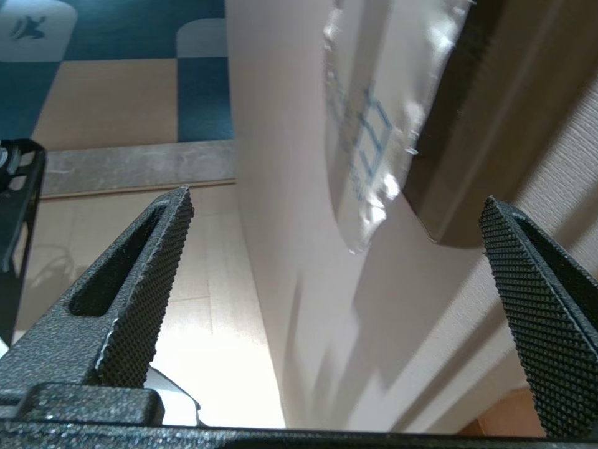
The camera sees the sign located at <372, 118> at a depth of 12.3 cm.
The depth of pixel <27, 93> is 180.8 cm.
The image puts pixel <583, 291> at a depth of 8.8 cm.
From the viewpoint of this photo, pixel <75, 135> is 160.8 cm away.
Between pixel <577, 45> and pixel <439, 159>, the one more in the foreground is pixel <577, 45>.
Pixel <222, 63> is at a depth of 204.7 cm.
